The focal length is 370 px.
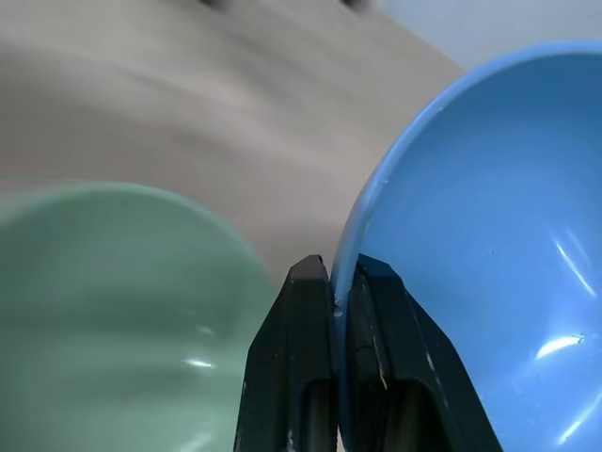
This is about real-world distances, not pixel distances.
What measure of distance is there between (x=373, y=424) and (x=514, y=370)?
96 millimetres

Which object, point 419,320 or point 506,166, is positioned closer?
point 419,320

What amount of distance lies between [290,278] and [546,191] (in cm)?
9.9

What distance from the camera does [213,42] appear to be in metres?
0.33

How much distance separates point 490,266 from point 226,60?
0.955ft

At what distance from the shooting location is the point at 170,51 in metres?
0.30

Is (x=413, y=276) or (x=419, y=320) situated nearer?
(x=419, y=320)

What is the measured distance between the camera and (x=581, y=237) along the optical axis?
130 millimetres

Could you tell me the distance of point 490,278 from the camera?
0.13 meters

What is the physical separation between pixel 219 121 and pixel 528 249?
9.15 inches

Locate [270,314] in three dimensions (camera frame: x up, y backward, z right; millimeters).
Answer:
(-17, -72, -5)

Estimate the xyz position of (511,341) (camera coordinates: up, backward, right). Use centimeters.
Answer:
(-4.1, -13.1, 7.7)

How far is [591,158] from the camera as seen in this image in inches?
4.68

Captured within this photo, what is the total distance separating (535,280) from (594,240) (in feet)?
0.08

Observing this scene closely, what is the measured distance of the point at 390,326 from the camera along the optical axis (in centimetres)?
6.6

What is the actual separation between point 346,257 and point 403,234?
0.04 metres

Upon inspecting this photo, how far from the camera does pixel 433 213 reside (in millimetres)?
112

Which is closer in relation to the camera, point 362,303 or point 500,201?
point 362,303

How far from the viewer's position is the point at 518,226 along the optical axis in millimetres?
125

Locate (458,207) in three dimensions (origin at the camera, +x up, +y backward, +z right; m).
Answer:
(0.006, -0.115, 0.051)

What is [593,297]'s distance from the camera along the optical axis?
132mm
